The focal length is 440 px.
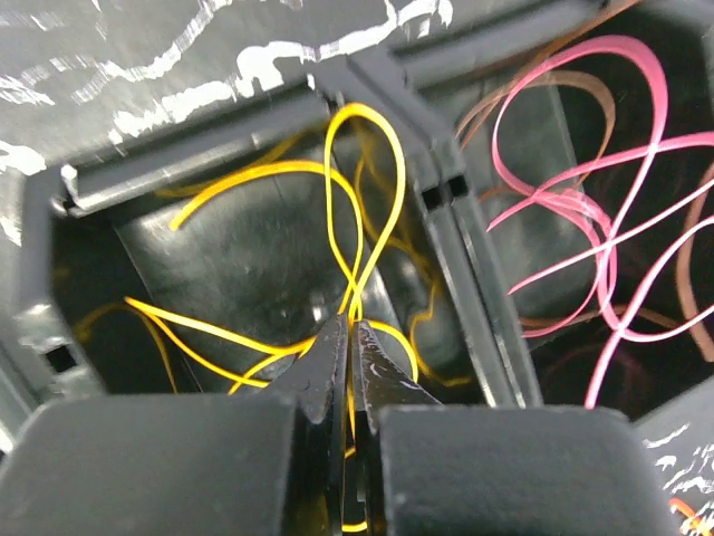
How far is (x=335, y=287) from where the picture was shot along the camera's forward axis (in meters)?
0.21

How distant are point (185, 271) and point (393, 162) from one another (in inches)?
4.20

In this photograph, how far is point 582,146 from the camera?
0.22 m

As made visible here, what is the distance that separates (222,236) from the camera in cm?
19.0

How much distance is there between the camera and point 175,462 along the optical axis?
33mm

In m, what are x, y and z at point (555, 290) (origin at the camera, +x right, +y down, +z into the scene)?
(0.108, 0.010, 0.239)

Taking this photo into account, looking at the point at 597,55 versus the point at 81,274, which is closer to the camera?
the point at 81,274

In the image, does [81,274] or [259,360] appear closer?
[81,274]

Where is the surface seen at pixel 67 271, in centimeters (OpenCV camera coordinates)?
(-8.4, 0.0, 12.4)

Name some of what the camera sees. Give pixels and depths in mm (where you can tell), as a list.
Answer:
- tray (447,258): 135 mm
- yellow cable (363,107)

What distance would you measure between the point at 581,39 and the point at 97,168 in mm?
194

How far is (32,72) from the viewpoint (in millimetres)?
166

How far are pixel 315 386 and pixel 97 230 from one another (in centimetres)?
12.2

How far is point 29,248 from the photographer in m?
0.12

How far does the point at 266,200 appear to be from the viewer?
0.19 metres

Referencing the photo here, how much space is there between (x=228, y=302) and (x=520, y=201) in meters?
0.15

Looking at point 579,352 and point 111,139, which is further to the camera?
point 579,352

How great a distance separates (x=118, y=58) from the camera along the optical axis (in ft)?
0.56
